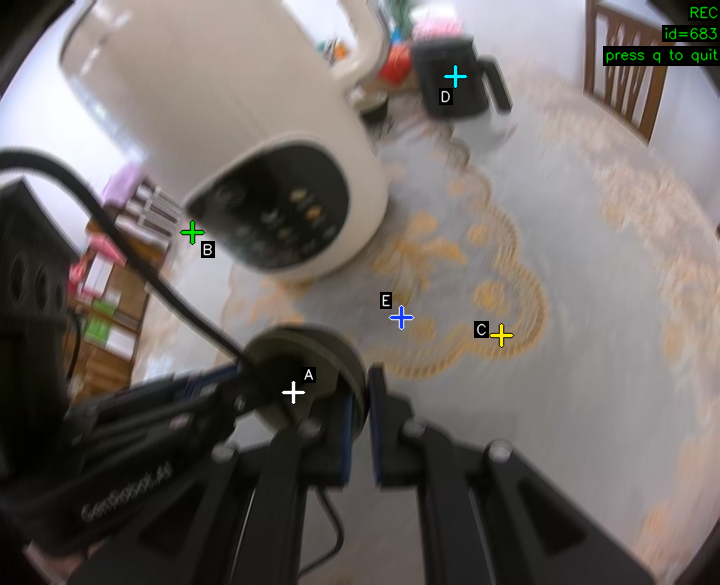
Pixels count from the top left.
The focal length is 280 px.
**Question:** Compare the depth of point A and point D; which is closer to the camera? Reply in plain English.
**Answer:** Point A and point D differ in depth, and the closer of them is point A.

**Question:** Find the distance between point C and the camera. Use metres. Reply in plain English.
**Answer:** The z-distance from the camera to point C is 0.162m.

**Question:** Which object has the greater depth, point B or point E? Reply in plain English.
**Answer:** Between point E and point B, the one that lies farther from the camera is point B.

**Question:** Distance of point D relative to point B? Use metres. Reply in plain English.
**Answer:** Measured point to point, point B and point D are 0.480m apart.

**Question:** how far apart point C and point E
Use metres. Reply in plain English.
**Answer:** From point C to point E it is 0.072m.

